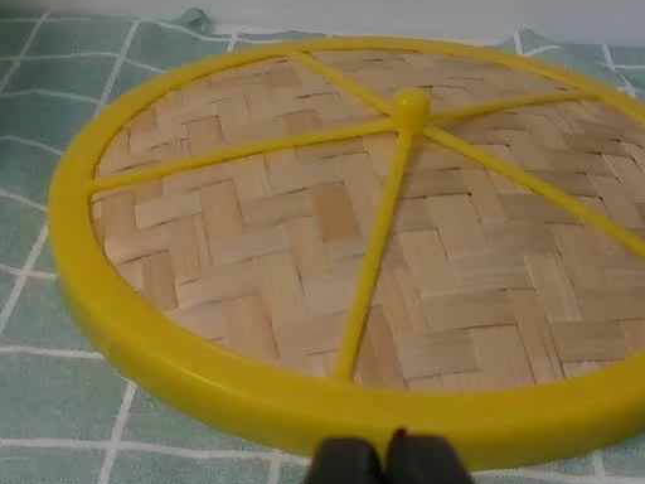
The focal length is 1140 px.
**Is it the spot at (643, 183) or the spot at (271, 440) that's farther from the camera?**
the spot at (643, 183)

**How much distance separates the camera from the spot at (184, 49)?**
539 mm

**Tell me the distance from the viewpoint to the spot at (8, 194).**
432 mm

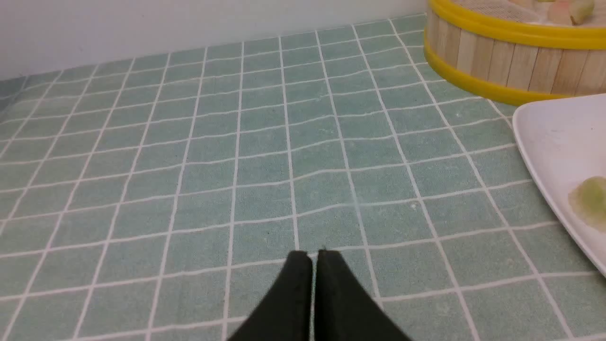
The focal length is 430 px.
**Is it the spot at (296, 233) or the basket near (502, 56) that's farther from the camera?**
the basket near (502, 56)

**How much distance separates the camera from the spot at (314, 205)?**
324 mm

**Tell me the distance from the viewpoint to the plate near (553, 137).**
330 mm

